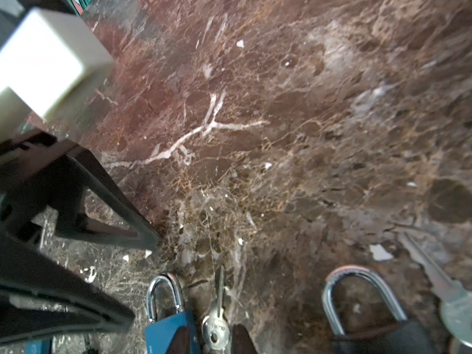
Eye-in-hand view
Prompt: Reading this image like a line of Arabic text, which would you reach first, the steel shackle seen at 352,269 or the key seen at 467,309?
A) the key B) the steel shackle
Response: A)

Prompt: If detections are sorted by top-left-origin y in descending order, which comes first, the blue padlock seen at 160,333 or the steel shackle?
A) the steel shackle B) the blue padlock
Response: B)

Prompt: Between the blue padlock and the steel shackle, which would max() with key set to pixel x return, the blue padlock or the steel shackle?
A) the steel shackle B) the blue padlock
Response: A)

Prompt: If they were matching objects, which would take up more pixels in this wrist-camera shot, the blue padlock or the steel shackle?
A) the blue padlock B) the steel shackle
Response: B)

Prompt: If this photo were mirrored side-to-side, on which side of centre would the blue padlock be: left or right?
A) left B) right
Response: B)

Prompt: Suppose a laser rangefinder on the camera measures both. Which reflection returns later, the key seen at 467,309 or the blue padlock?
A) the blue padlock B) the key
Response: A)

